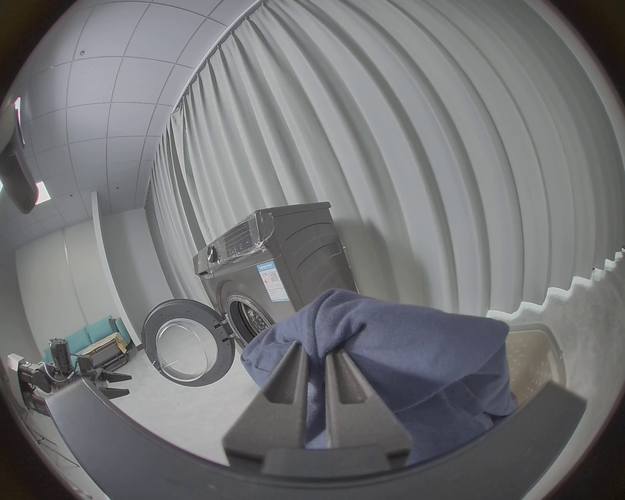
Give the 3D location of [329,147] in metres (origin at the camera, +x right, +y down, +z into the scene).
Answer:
(0.091, -0.551, 0.834)

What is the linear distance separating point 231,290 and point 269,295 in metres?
0.241

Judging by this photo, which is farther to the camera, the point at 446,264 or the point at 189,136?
the point at 189,136

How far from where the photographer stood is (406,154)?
0.626 m

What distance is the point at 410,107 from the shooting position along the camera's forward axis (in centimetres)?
55.2

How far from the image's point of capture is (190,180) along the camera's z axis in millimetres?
1431

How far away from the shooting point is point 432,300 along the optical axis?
0.776 meters

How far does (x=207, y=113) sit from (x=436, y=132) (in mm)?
1803

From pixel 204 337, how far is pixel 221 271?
36.4 centimetres

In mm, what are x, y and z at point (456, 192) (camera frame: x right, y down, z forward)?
(625, -249, 577)

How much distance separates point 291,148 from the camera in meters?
0.924

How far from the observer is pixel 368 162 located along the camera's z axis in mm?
727

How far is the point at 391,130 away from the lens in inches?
24.63

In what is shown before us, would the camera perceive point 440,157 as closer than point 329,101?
Yes

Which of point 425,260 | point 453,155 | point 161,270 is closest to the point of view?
point 453,155

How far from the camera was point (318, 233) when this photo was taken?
590 mm

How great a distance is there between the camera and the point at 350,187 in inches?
33.51

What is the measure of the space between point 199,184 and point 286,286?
5.275 feet

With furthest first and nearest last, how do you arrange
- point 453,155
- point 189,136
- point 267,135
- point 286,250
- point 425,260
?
1. point 189,136
2. point 267,135
3. point 425,260
4. point 453,155
5. point 286,250

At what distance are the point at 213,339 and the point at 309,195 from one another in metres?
0.905

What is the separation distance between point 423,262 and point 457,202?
33.2 cm

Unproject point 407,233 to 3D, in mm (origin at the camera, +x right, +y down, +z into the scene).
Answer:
(478, -80, 791)
